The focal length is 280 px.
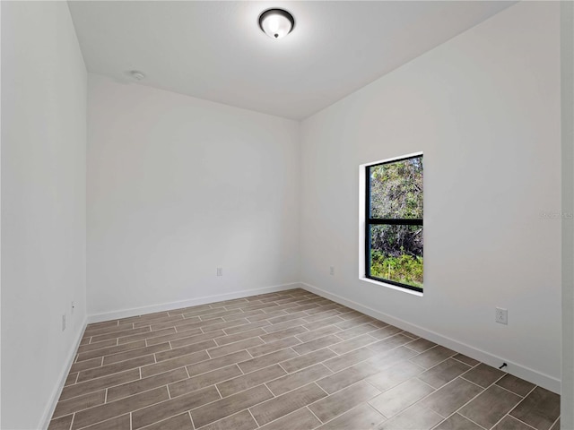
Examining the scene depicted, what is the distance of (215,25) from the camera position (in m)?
2.33

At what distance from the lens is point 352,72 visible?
121 inches

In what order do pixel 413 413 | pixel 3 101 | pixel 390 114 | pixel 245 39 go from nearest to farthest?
pixel 3 101 < pixel 413 413 < pixel 245 39 < pixel 390 114

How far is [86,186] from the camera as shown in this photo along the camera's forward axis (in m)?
3.06

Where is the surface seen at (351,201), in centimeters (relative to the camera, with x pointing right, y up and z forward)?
(82, 18, 359)

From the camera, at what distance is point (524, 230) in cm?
204

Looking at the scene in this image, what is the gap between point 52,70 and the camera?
5.79 ft

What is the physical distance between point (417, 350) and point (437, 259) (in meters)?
0.83

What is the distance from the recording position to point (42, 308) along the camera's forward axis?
154cm

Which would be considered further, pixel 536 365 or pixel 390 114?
pixel 390 114

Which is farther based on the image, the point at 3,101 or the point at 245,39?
the point at 245,39

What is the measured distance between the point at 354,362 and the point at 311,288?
81.3 inches

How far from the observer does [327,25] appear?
2334 mm

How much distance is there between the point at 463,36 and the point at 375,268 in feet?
8.02

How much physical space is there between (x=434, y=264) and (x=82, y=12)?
365cm

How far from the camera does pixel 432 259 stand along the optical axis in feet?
8.70

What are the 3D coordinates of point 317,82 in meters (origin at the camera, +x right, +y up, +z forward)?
(0.36, 1.56, 3.30)

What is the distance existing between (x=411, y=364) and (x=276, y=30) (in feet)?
9.46

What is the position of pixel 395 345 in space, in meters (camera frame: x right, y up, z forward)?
(0.98, -1.18, 2.54)

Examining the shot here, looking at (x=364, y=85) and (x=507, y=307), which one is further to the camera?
(x=364, y=85)

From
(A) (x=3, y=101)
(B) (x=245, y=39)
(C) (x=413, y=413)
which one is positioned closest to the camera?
(A) (x=3, y=101)

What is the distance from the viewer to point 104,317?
3123 mm

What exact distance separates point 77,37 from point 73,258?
1.95 metres
